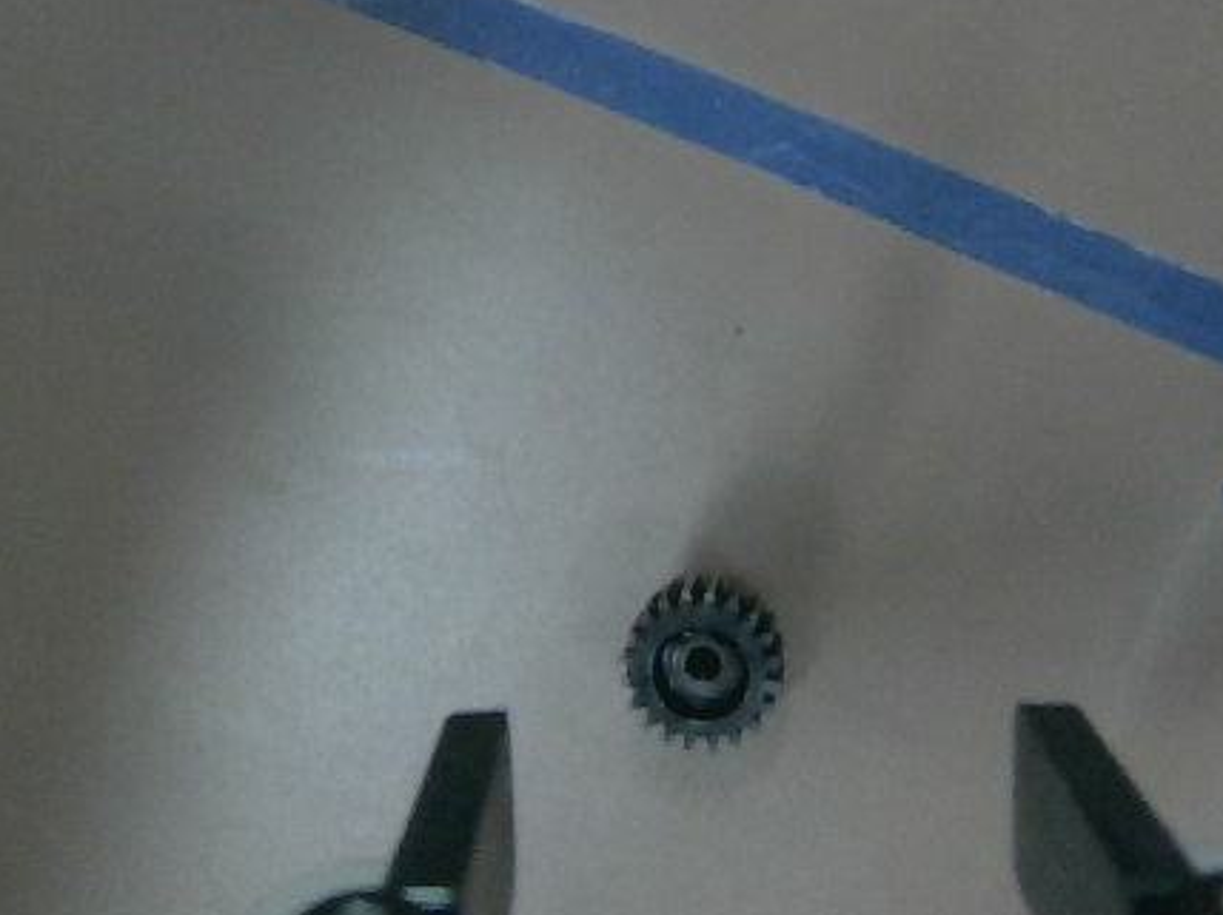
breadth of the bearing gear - 2.2 cm.
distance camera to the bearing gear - 18.1 cm.
